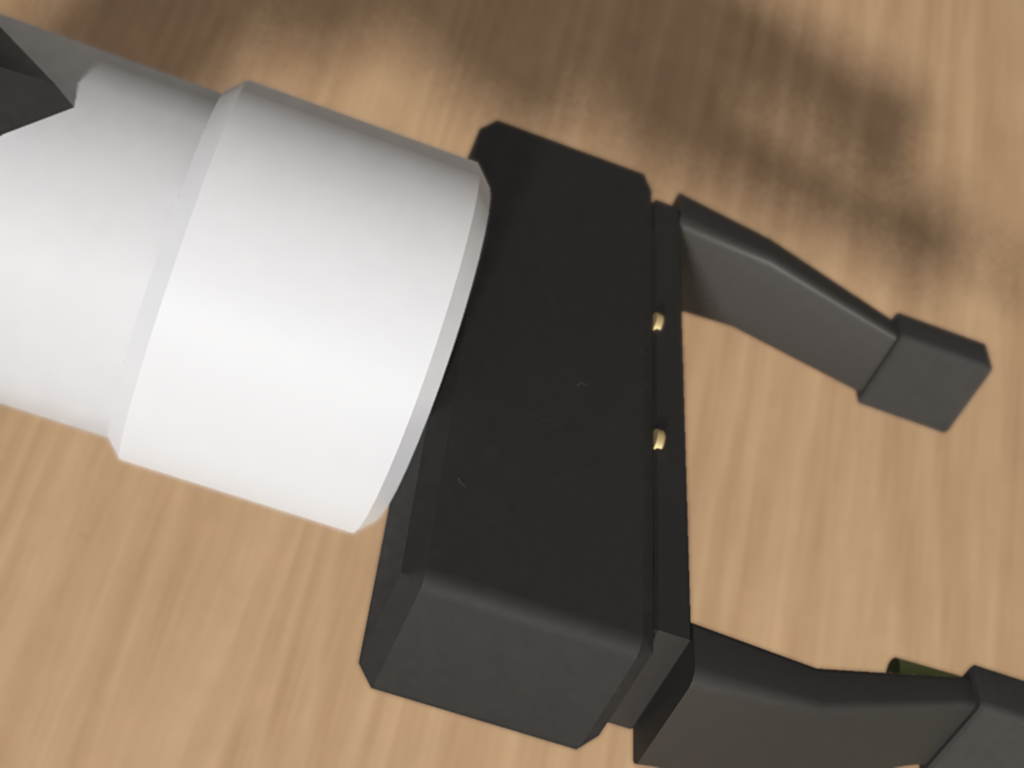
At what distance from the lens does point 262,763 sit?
0.434m

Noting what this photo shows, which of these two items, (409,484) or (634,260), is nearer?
(409,484)

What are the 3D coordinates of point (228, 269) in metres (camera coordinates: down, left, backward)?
(-0.017, 0.043, -0.237)

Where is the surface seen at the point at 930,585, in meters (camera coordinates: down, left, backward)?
(0.059, -0.122, -0.457)

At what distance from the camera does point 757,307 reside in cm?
33.2

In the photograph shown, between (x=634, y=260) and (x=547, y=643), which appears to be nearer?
(x=547, y=643)

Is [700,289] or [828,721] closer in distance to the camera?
[828,721]

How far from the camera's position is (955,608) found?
0.453 m

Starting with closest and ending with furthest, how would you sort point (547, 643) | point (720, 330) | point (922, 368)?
point (547, 643), point (922, 368), point (720, 330)

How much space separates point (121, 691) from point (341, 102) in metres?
0.229

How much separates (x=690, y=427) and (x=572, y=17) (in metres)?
0.182

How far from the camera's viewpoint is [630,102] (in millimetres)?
562

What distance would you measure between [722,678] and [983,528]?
0.264m

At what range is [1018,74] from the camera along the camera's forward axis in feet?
1.847

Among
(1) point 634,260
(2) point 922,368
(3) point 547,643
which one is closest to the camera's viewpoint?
(3) point 547,643

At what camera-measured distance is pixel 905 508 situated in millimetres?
471

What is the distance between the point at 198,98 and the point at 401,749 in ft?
0.770

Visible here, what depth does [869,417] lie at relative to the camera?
0.488 meters

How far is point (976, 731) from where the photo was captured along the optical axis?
24.7cm

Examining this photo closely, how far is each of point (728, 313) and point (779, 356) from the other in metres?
0.172

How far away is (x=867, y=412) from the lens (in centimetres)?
48.9

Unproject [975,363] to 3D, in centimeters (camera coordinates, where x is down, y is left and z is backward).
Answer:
(-0.4, -9.6, -32.4)

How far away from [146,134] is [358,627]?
239mm
